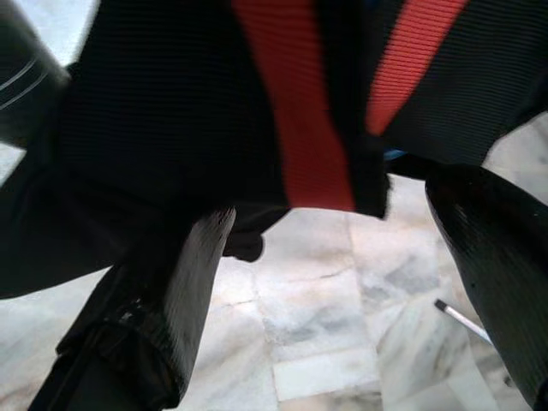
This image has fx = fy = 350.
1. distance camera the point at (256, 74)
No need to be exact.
66 millimetres
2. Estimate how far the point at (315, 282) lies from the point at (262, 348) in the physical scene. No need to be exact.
209 millimetres
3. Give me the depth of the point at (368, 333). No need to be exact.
940 millimetres
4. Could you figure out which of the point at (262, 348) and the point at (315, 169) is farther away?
the point at (262, 348)
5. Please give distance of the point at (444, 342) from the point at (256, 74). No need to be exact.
1173 millimetres
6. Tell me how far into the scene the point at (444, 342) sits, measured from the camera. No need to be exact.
1022 millimetres
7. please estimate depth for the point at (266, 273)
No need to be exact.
839 millimetres
